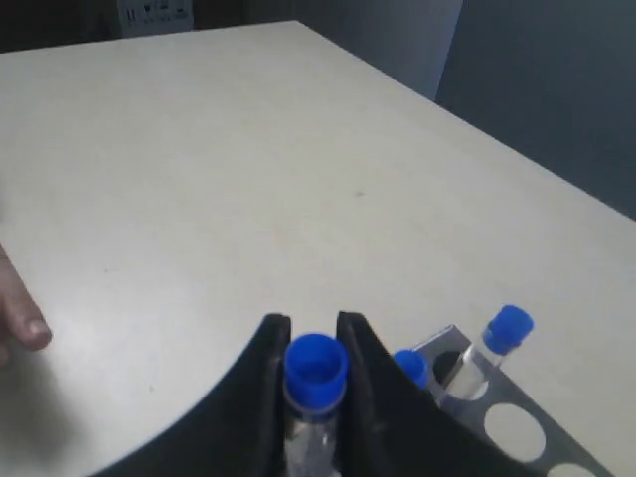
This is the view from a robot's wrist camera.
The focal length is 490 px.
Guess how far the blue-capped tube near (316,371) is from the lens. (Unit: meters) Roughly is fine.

~0.10 meters

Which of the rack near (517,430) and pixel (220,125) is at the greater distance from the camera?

Pixel (220,125)

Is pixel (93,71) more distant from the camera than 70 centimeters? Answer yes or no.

No

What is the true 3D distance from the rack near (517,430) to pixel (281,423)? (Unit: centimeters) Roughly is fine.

~12 centimeters

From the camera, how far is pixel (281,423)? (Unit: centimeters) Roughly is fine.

~10 centimeters

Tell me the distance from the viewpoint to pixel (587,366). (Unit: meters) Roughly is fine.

~0.31 meters

